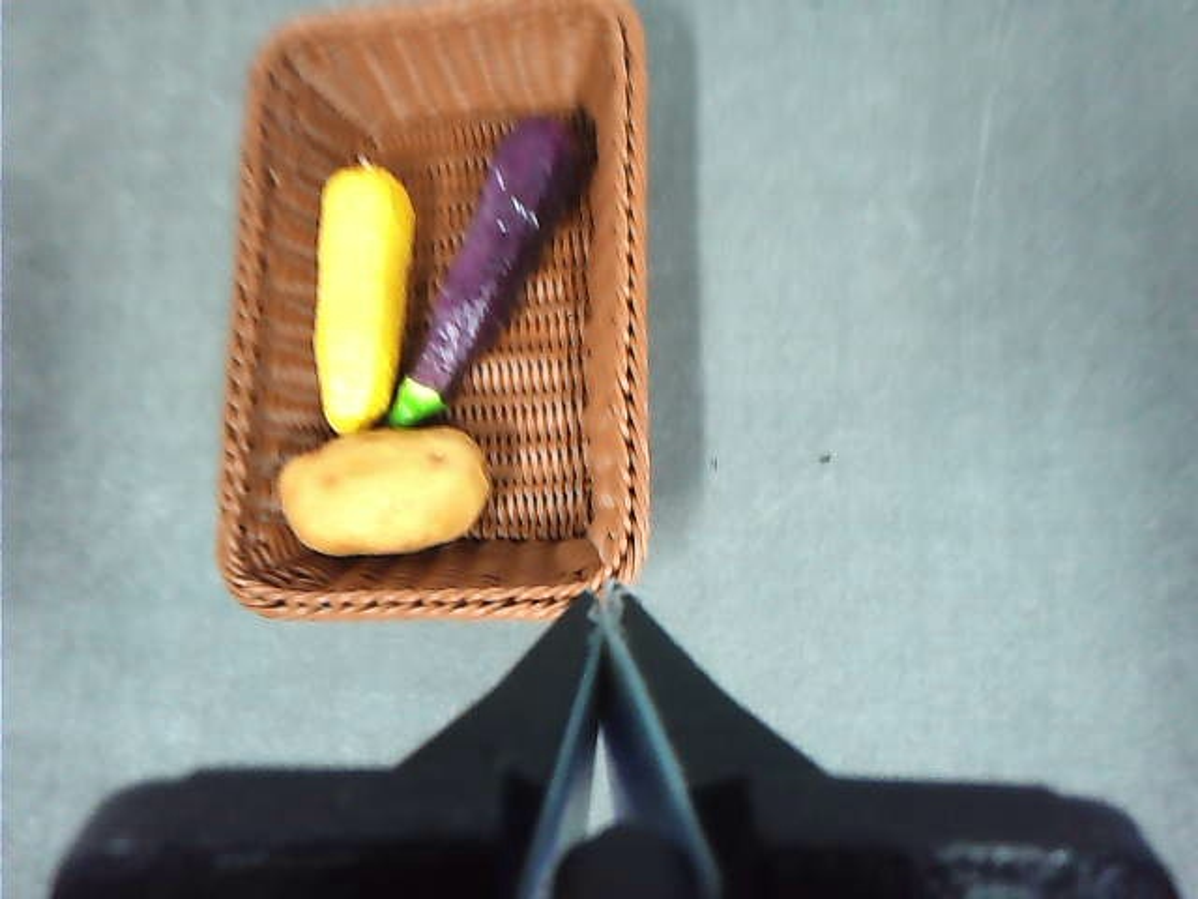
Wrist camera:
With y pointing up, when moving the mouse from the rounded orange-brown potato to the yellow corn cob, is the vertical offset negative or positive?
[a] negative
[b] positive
[b] positive
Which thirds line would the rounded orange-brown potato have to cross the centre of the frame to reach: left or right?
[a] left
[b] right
[b] right
